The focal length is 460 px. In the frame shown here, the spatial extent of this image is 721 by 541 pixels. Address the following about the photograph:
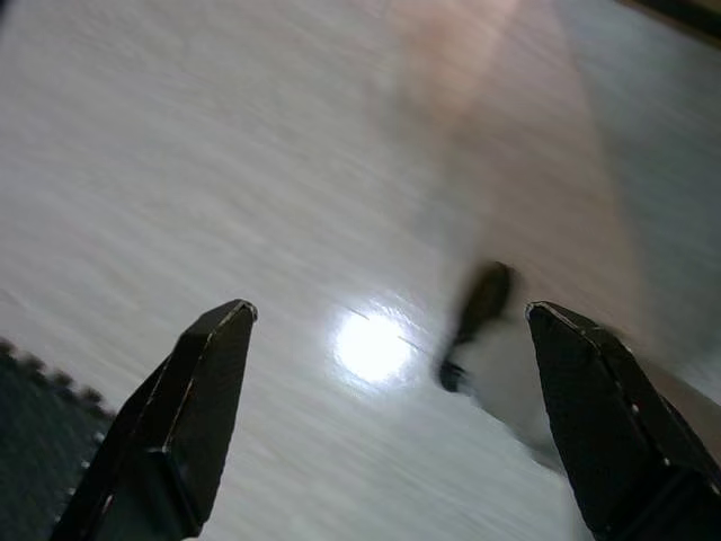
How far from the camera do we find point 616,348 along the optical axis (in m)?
0.084

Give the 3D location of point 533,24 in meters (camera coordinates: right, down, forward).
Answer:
(0.210, -0.305, 0.565)

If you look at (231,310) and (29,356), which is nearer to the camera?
(231,310)

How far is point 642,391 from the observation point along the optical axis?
7.6 centimetres

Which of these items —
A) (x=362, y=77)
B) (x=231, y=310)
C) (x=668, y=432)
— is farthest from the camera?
(x=362, y=77)

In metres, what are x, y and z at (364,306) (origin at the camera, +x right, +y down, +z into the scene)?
(0.001, 0.048, 0.611)

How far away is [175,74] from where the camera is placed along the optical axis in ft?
2.001

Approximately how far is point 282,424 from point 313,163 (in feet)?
1.160

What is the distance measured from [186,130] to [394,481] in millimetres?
549

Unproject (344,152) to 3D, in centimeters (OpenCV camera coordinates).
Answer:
(-2.6, -15.4, 60.1)

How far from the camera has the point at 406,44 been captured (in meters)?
0.581

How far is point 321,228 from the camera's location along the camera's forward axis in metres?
0.614

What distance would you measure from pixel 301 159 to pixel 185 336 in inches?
21.53

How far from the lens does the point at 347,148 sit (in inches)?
23.56

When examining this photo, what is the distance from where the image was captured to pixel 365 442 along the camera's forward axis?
613 mm

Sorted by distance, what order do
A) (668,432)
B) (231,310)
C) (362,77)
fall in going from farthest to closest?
(362,77), (231,310), (668,432)

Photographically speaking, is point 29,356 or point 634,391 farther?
point 29,356

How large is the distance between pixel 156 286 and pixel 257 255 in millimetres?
157

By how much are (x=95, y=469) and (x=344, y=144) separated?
0.568 metres

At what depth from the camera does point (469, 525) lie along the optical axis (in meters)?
0.605

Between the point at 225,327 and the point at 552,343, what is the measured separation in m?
0.071

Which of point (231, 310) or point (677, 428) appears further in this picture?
point (231, 310)

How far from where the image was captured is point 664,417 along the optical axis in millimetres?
72
